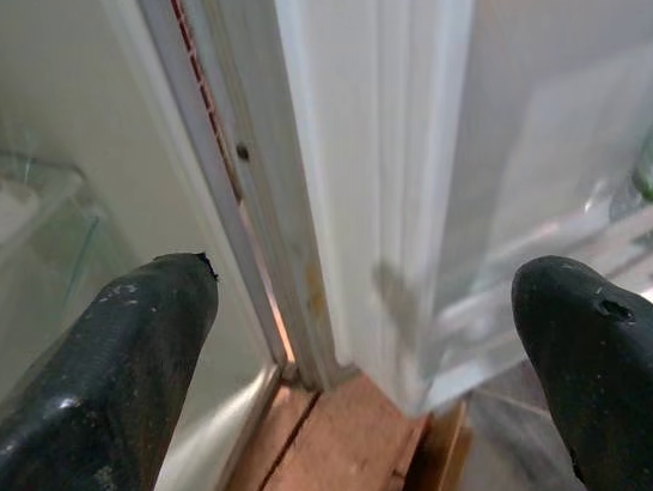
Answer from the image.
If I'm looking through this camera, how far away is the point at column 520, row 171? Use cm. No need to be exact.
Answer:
34 cm
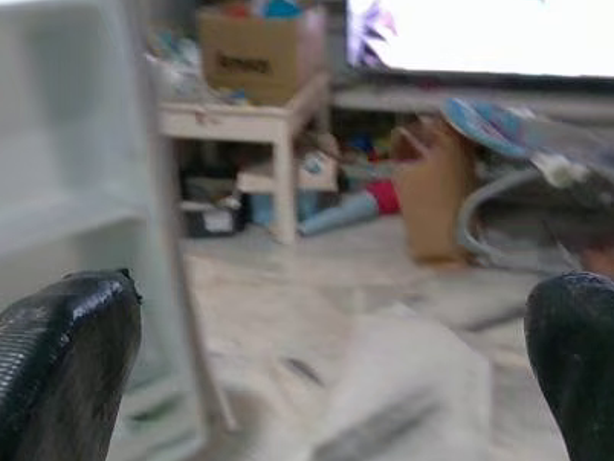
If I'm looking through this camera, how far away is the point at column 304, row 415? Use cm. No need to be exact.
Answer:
122 cm
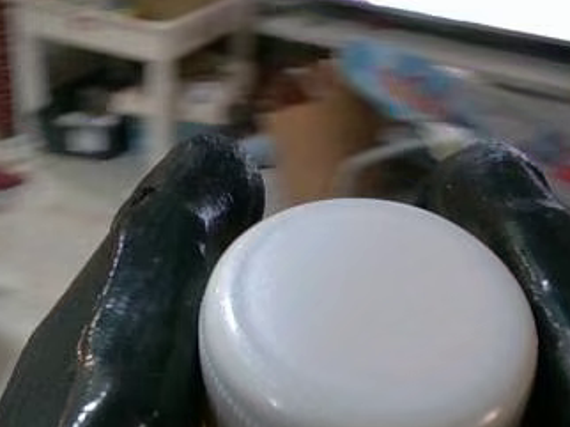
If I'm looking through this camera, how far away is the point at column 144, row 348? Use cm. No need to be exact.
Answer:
6 cm
